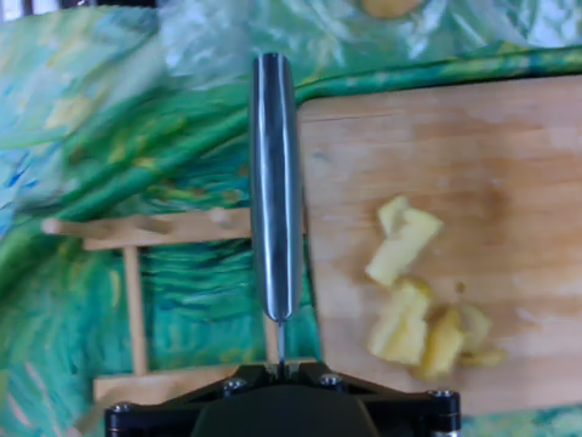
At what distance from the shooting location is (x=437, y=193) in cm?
39.1

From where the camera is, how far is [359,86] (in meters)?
0.39

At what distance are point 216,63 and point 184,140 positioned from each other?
6.1 centimetres

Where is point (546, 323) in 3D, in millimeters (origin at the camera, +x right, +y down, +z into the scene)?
(181, 74, 391)

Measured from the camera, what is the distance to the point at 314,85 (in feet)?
1.26

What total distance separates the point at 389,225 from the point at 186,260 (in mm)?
148

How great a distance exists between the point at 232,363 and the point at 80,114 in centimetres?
20.6

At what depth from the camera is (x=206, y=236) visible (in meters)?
0.39

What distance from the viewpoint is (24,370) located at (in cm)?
38.1

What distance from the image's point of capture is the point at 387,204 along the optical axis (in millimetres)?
388

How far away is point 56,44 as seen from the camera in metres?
0.40

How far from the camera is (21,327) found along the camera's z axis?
1.259 feet

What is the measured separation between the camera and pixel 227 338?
1.285 feet

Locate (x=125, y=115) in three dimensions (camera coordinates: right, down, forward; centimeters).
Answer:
(-11.7, -7.2, 38.7)

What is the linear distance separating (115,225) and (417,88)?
0.23 meters

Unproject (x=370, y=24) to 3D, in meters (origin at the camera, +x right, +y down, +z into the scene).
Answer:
(0.059, -0.143, 0.407)

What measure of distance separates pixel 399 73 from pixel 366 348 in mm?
195

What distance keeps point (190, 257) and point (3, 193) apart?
0.455 ft
